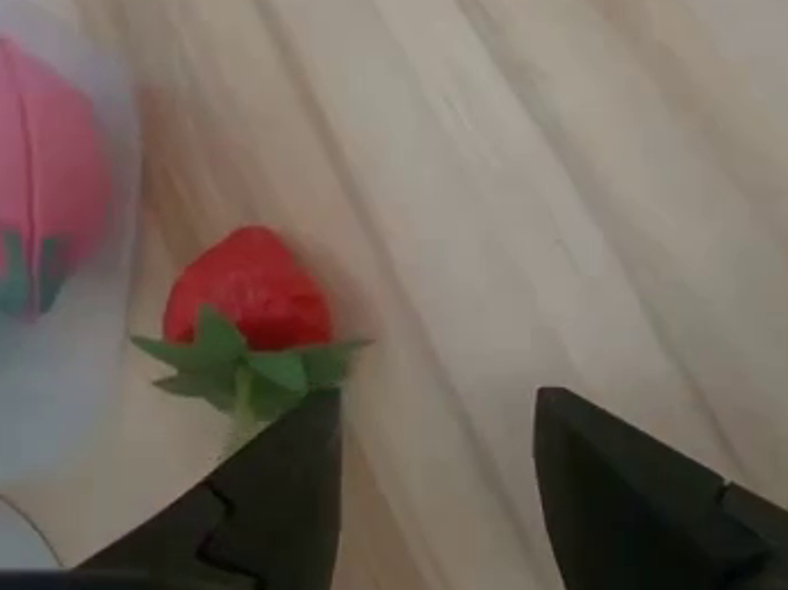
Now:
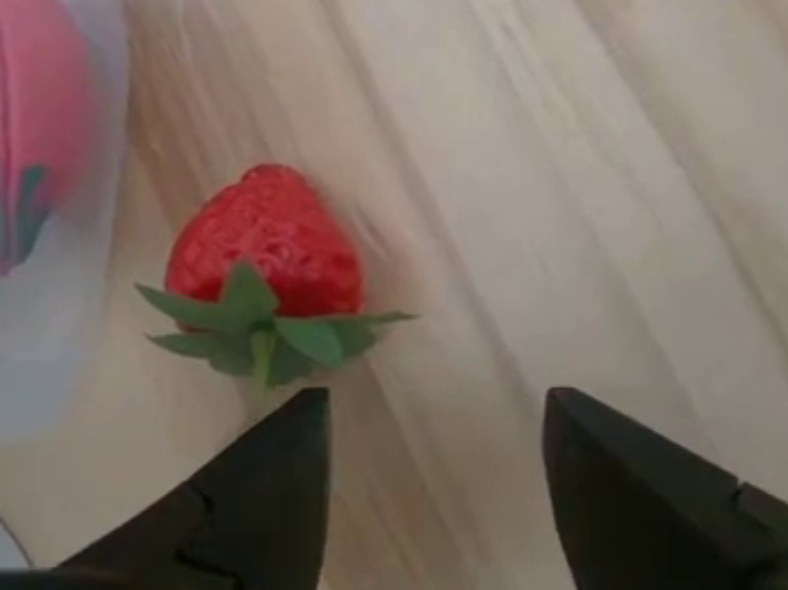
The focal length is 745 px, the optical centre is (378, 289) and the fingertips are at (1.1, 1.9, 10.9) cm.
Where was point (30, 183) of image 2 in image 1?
[50, 249]
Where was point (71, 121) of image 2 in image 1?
[88, 195]
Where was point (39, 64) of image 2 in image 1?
[61, 149]
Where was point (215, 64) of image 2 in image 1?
[212, 141]
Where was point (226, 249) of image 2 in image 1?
[213, 299]
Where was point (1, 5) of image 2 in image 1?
[29, 102]
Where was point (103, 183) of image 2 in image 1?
[118, 244]
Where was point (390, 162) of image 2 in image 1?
[353, 219]
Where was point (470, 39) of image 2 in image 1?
[421, 114]
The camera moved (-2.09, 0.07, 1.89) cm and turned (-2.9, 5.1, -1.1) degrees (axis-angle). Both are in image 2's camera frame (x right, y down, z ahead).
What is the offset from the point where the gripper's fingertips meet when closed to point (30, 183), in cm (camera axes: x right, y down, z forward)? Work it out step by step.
Same point in image 1: (50, 249)
Lens distortion: small
Corrected for the turn = (50, 249) rotated by (2.9, -5.1, 1.1) degrees = (-33, 201)
Parallax in x = -33 - 30 = -63 px
Pixels from centre = -33 - 378 = -411 px
Depth = (focal length * move right - pixels from centre * move ahead) / parallax = (745 * (-2.09) - (-411) * 1.89) / (-63) = (-1557.05 - (-776.79)) / (-63) = -780.26 / (-63) = 12.4 cm
Right of the camera = (x - centre x) * depth / focal length = (30 - 378) * 12.4 / 745 = -5.8 cm
Down from the camera = (y - centre y) * depth / focal length = (183 - 289) * 12.4 / 745 = -1.8 cm
Offset = (right, down, depth) - fingertips = (-5.8, -1.8, 12.4) - (1.1, 1.9, 10.9) = (-6.9, -3.7, 1.5) cm
Between the fingers? no
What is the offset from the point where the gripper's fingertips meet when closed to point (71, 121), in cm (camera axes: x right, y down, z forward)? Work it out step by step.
Same point in image 1: (88, 195)
Lens distortion: small
Corrected for the turn = (88, 195) rotated by (2.9, -5.1, 1.1) degrees = (8, 145)
Parallax in x = 8 - 71 = -63 px
Pixels from centre = 8 - 378 = -370 px
Depth = (focal length * move right - pixels from centre * move ahead) / parallax = (745 * (-2.09) - (-370) * 1.89) / (-63) = (-1557.05 - (-699.3)) / (-63) = -857.75 / (-63) = 13.6 cm
Right of the camera = (x - centre x) * depth / focal length = (71 - 378) * 13.6 / 745 = -5.6 cm
Down from the camera = (y - centre y) * depth / focal length = (121 - 289) * 13.6 / 745 = -3.1 cm
Offset = (right, down, depth) - fingertips = (-5.6, -3.1, 13.6) - (1.1, 1.9, 10.9) = (-6.7, -5.0, 2.7) cm
Between the fingers? no
